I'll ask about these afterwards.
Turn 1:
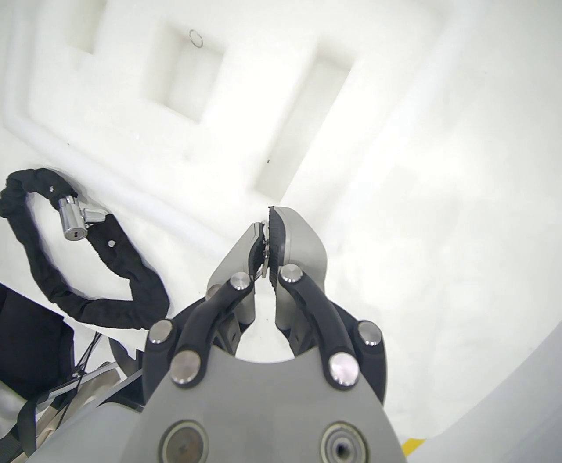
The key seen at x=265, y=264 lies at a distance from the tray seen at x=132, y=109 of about 15.6 cm.
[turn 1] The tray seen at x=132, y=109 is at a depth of 15.6 cm.
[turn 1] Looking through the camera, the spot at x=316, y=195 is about 16.0 cm away.
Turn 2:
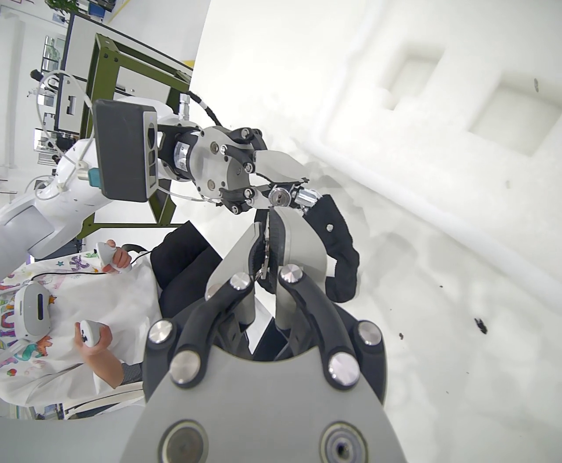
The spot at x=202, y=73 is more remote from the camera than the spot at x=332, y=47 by 21.9 cm.
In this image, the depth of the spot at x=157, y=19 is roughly 214.6 cm.
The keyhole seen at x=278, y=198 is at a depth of 18.6 cm.
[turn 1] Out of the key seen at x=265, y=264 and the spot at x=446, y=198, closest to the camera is the key seen at x=265, y=264.
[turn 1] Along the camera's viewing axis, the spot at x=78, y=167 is 17.2 cm out.
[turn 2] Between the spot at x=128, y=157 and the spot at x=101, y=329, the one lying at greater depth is the spot at x=101, y=329.
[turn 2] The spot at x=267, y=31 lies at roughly 33.1 cm from the camera.
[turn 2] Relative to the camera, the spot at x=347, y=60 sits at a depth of 20.8 cm.
